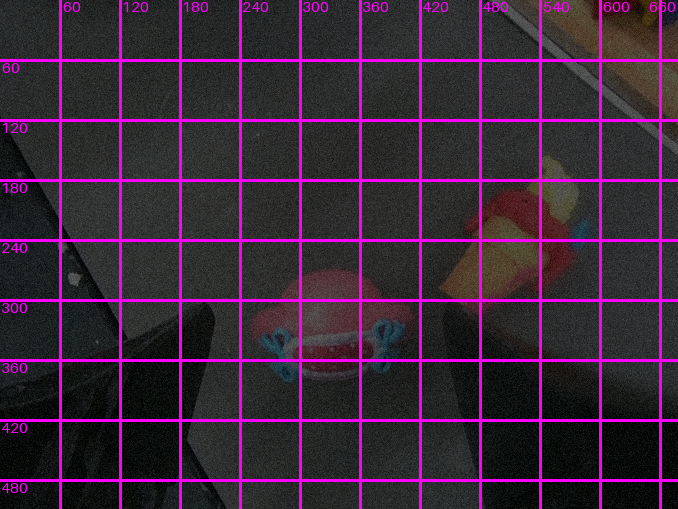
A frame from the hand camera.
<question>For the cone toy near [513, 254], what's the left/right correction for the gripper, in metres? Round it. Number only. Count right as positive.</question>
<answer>+0.07</answer>
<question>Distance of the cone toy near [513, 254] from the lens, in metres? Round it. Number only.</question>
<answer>0.16</answer>
